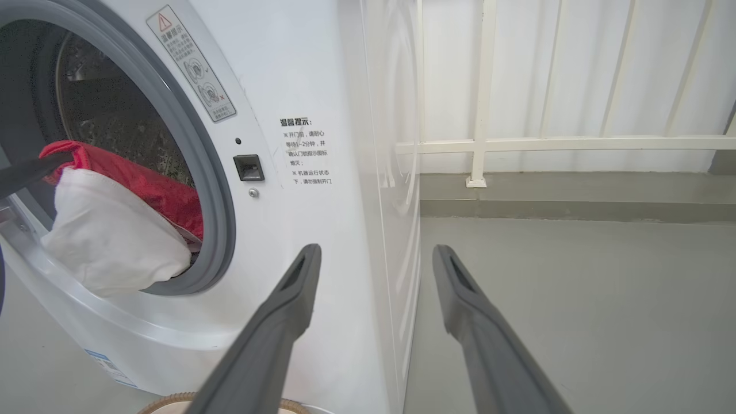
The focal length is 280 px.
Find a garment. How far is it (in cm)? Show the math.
Position in the image: (116, 243)
Opposite edges: (77, 279), (141, 200)
Span in pixels = √((141 - 77)² + (279 - 200)²) = 102 px
True span ≈ 9.6 cm
Distance from the camera = focal length × true span / span in pixels = 280 × 9.6 / 102 = 26.4 cm
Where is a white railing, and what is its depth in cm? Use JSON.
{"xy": [479, 145], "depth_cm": 105.5}
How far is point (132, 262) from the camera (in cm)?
28.9
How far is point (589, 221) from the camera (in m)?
0.95
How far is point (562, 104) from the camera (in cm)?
100.5
